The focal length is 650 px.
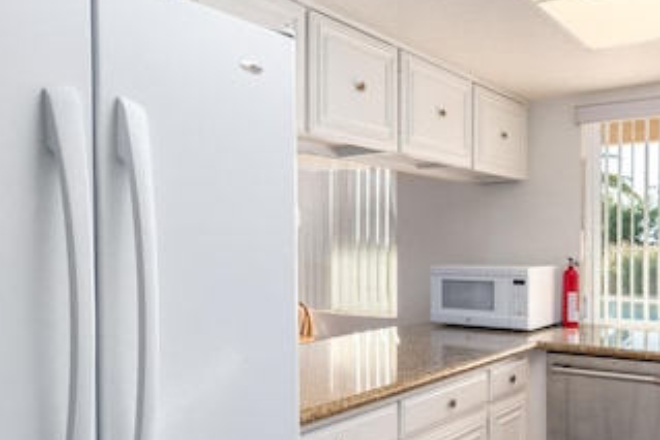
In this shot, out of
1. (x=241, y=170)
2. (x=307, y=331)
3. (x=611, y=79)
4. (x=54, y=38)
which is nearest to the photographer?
(x=54, y=38)

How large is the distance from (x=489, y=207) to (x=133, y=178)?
2.97 meters

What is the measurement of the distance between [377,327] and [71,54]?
2999 millimetres

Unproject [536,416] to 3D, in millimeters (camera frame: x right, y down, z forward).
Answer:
(938, 890, 2798)

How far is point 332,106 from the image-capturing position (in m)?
2.29

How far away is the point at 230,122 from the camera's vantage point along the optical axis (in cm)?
118

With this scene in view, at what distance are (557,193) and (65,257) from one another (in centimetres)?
301

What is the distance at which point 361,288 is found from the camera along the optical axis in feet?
12.9

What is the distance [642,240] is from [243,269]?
8.74 feet

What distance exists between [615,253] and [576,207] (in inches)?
12.6

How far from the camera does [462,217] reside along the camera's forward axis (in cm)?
378

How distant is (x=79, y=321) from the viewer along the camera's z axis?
0.93 metres

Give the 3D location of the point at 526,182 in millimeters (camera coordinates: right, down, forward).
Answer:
(1124, -209, 3583)

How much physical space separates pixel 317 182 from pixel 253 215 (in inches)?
109

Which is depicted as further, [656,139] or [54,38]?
[656,139]

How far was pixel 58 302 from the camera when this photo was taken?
92cm

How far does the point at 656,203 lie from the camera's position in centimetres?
314

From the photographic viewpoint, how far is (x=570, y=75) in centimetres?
304

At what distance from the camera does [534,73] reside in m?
3.02

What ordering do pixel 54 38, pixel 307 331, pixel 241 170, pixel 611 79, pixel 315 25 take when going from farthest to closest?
pixel 307 331 → pixel 611 79 → pixel 315 25 → pixel 241 170 → pixel 54 38

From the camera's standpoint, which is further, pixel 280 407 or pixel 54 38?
pixel 280 407

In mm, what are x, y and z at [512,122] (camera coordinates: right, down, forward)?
(999, -527, 3454)

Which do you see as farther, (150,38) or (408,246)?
(408,246)
